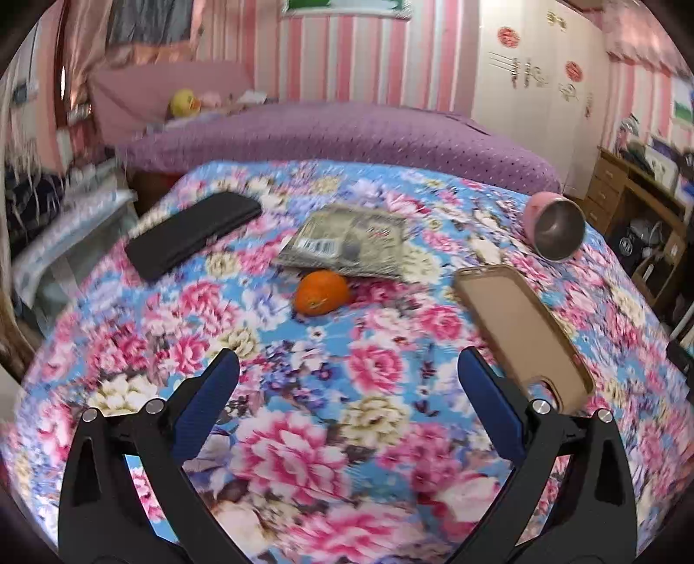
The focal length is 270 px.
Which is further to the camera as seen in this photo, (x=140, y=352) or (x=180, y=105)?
(x=180, y=105)

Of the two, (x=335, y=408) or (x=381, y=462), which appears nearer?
(x=381, y=462)

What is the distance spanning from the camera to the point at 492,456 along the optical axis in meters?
0.106

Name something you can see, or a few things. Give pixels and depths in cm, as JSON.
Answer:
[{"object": "orange", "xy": [322, 292], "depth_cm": 18.1}, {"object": "brown phone case", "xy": [521, 334], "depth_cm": 16.9}, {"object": "flat wrapper", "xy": [347, 246], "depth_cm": 21.5}, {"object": "tipped pink mug", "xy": [554, 232], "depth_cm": 26.7}, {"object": "black phone", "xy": [193, 234], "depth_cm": 23.0}]

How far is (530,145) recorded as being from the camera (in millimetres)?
1807

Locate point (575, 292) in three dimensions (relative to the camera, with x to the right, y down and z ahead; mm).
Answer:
(243, 17, 208)

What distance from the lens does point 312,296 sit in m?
0.179

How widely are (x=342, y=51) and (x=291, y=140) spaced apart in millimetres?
2126

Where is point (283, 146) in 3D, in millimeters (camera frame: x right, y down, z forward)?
(-226, -464, 867)

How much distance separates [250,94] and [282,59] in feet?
1.736

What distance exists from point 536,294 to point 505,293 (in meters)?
0.035

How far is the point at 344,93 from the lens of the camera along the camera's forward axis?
230.6 centimetres

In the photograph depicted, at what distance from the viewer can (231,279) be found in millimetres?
204

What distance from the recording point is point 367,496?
0.096 meters

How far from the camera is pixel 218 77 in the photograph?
171.5 cm

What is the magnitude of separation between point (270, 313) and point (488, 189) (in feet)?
1.153

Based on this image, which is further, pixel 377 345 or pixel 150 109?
pixel 150 109

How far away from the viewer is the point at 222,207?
0.270 metres
